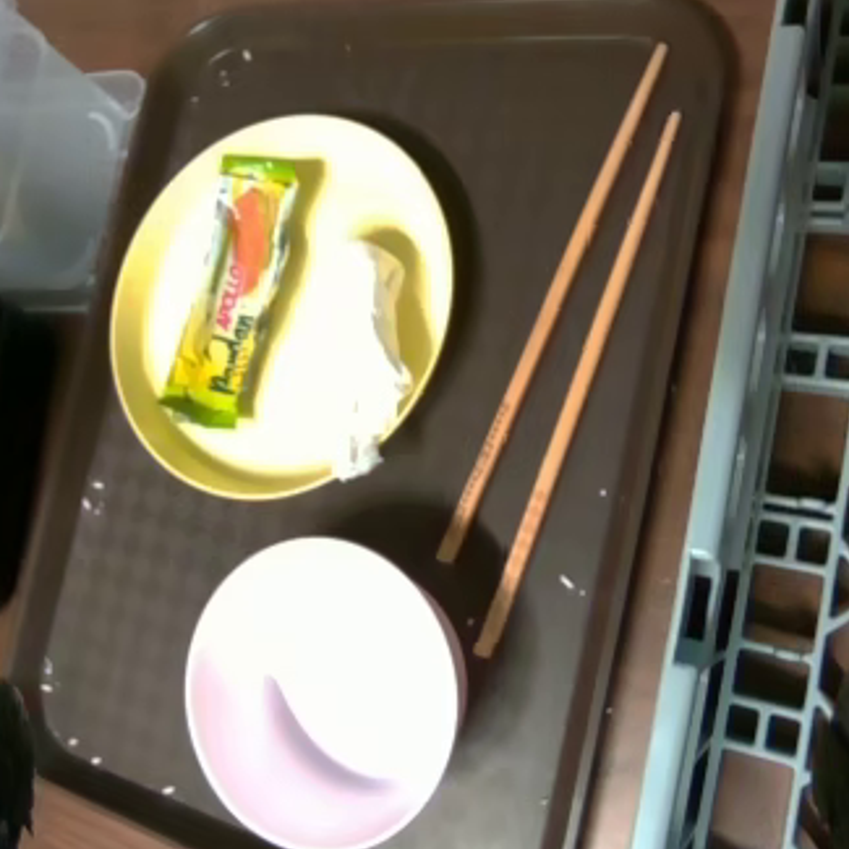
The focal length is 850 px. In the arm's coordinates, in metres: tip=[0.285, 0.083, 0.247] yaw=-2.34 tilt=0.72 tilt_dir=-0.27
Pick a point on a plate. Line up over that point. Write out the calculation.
Plate: at (301, 440)
Going straight down, the gripper lands at: (670, 648)
Offset right in the image ~ -0.162 m
Offset up in the image ~ 0.092 m
Image right, in the arm's axes = (cos(yaw), sin(yaw)) = (cos(-2.34), sin(-2.34)) = (-0.696, -0.718)
Image up, in the arm's axes = (-sin(yaw), cos(yaw)) = (0.718, -0.696)
Move = offset right * image right + offset up * image up = -0.162 * (-0.696, -0.718) + 0.092 * (0.718, -0.696) = (0.179, 0.052) m
New position = tip + move = (0.285, 0.083) + (0.179, 0.052) = (0.464, 0.135) m
Distance to move = sqrt(0.179**2 + 0.052**2) = 0.186 m
Already lined up (within 0.02 m)? 0.186 >= 0.02, so no
